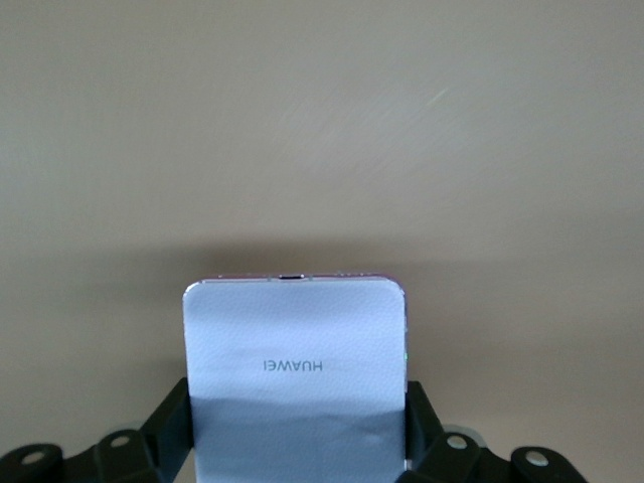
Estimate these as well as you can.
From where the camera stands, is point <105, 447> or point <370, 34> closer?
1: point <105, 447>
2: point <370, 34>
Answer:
1
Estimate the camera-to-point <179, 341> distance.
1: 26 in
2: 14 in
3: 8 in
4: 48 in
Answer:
3
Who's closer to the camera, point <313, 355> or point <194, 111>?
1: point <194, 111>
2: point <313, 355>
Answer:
2
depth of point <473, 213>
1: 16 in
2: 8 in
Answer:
2
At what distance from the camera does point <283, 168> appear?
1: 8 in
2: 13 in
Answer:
1
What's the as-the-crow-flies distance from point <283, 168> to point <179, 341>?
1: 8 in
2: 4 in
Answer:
2
